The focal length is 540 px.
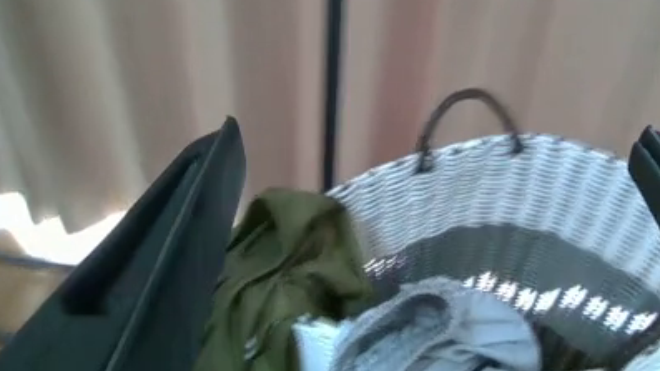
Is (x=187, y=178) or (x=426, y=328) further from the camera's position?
(x=426, y=328)

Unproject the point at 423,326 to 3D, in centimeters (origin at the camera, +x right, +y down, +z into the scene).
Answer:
(6.6, 9.9, 37.6)

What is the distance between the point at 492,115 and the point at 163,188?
73.4 centimetres

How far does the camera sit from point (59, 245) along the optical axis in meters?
1.109

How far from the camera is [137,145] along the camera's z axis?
979mm

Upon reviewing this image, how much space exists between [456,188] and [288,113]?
354mm

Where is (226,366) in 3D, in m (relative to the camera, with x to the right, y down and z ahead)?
(-0.080, 0.144, 0.446)

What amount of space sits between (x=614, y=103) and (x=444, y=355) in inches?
23.39

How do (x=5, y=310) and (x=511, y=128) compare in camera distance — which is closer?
(x=511, y=128)

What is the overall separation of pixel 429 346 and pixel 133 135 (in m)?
0.748

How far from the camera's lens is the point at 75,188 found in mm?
1066

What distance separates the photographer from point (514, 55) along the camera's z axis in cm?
75.7

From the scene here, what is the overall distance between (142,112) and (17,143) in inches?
8.90

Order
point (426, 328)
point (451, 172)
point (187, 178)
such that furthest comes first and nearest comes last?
point (451, 172) → point (426, 328) → point (187, 178)

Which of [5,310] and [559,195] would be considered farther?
[5,310]

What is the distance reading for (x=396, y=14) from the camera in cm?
75.7

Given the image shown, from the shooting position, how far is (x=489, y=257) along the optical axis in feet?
2.492

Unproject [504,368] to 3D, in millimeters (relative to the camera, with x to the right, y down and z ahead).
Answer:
(121, 127, 363)

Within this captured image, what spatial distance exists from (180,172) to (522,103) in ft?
2.402

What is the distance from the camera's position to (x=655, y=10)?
683 millimetres

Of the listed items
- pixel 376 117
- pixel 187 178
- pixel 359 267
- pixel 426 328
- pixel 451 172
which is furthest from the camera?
pixel 376 117

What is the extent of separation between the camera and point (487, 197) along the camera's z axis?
68.9 centimetres

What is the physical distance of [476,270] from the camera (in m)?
0.770
